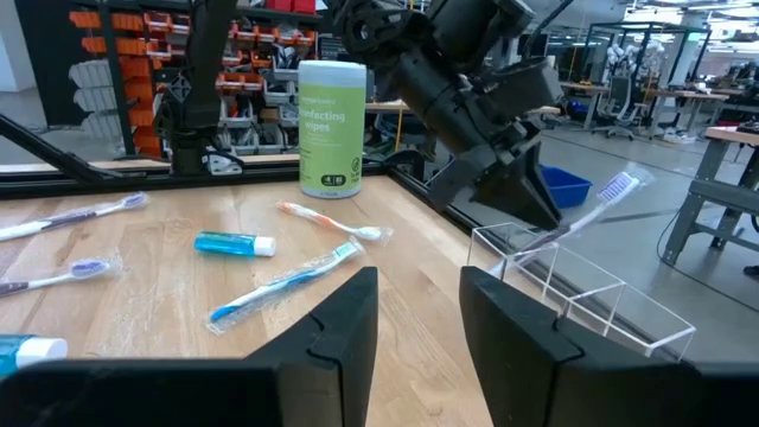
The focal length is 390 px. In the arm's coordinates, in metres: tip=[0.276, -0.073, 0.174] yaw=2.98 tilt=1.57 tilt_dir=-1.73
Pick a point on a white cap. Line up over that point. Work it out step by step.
White cap: at (40, 349)
Where the gripper would land: below the image
Gap right in the image ≈ -0.257 m
Gap up in the image ≈ 0.134 m
Image right, in the arm's axes = (cos(yaw), sin(yaw)) = (cos(2.98), sin(2.98)) = (-0.987, 0.161)
Image up, in the arm's axes = (-sin(yaw), cos(yaw)) = (-0.161, -0.987)
Move = gap right * image right + gap up * image up = -0.257 * (-0.987, 0.161) + 0.134 * (-0.161, -0.987) = (0.232, -0.174) m
Goal = tip + move = (0.276, -0.073) + (0.232, -0.174) = (0.508, -0.247) m
Distance to move = sqrt(0.232^2 + (-0.174)^2) = 0.290 m
Lined up before moving (within 0.02 m)? 0.290 >= 0.02, so no
